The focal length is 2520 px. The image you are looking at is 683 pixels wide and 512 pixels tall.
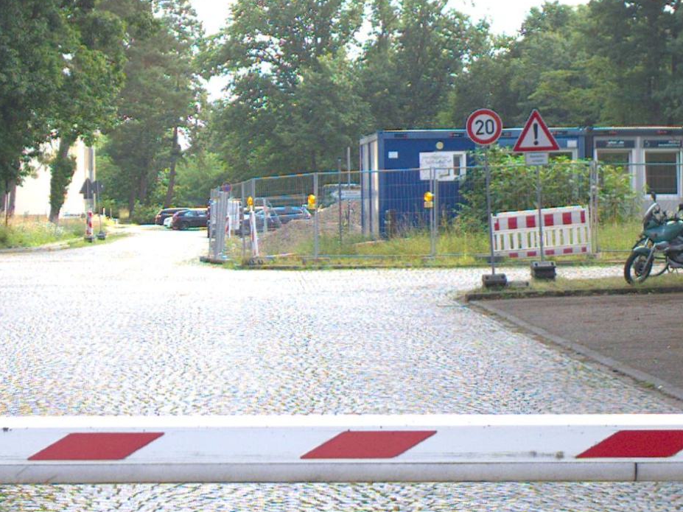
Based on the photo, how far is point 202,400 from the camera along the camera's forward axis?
19.6 meters

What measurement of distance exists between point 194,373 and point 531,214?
30.0 m

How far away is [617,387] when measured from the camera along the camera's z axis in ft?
74.2

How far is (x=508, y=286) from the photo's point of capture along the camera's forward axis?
138 feet

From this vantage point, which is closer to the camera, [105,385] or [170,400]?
[170,400]

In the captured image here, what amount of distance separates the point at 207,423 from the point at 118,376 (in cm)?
448

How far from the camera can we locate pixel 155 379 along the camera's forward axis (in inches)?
854

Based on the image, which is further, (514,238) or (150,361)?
(514,238)

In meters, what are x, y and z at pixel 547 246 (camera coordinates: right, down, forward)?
(4.23, -0.19, 52.25)

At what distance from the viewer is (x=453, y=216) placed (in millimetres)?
59448

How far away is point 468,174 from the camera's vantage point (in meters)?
56.4

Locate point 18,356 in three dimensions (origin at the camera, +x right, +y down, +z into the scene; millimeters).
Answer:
(-3140, 967, 24470)

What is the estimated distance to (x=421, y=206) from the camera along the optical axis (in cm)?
5940

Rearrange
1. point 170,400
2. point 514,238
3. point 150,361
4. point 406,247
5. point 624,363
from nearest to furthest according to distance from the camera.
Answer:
point 170,400 < point 150,361 < point 624,363 < point 514,238 < point 406,247

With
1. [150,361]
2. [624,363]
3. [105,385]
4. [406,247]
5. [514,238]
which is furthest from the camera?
[406,247]

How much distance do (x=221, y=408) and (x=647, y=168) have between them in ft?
130

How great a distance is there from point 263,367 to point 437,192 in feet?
119

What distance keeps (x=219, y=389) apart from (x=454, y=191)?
32.6m

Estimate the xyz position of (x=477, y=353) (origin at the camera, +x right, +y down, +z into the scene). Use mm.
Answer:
(1442, 1030, 26982)

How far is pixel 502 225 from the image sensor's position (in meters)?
57.0

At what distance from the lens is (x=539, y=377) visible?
23341 mm

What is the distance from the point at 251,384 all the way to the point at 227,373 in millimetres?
1463
